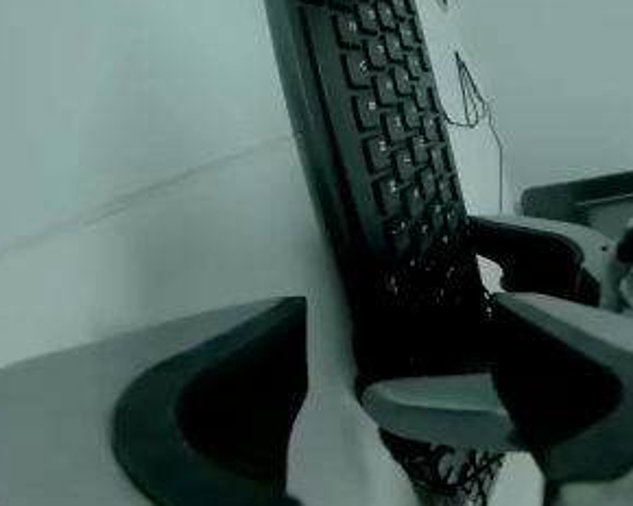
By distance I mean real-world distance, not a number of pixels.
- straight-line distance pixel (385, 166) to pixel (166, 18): 0.106 meters.
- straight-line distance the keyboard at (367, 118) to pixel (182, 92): 0.077 meters.
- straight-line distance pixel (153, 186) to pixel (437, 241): 0.143 meters.
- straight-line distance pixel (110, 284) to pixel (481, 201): 0.359 meters.
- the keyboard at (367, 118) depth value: 0.134 meters.
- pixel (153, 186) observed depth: 0.092 meters.
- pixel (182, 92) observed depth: 0.094 meters.
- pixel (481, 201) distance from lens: 0.346 meters.
